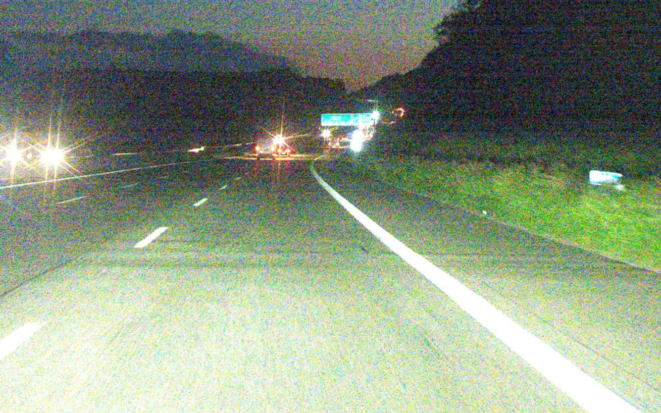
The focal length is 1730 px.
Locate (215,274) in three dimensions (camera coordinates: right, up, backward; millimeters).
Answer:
(-1357, -792, -20346)

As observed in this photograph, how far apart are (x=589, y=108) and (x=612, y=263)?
102ft

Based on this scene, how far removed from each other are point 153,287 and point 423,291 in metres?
2.87

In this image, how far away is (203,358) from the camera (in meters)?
12.5

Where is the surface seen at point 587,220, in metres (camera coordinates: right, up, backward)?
(4.39, -0.23, -29.73)

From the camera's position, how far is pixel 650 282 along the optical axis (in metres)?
20.3

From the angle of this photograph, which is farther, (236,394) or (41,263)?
(41,263)

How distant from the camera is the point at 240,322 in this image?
14997 mm

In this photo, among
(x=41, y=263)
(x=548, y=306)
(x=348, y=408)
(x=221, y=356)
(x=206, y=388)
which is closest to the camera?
(x=348, y=408)

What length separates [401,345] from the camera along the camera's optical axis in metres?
13.7

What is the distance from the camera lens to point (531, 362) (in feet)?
41.4

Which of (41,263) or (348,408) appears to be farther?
(41,263)

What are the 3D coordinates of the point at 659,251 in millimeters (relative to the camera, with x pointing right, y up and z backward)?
(4337, -581, -22928)

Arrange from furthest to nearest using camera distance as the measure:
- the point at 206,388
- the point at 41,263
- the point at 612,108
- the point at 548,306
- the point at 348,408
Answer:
the point at 612,108 → the point at 41,263 → the point at 548,306 → the point at 206,388 → the point at 348,408

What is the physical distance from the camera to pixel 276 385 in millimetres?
11130

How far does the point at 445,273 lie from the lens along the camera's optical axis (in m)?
20.9

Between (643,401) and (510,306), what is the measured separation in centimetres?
642

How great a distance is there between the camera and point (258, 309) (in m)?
16.2

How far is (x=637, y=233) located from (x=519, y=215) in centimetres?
1180

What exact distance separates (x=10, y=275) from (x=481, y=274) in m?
5.62

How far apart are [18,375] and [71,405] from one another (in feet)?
4.51

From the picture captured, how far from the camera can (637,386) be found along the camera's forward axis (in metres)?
11.4

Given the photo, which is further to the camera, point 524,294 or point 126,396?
point 524,294
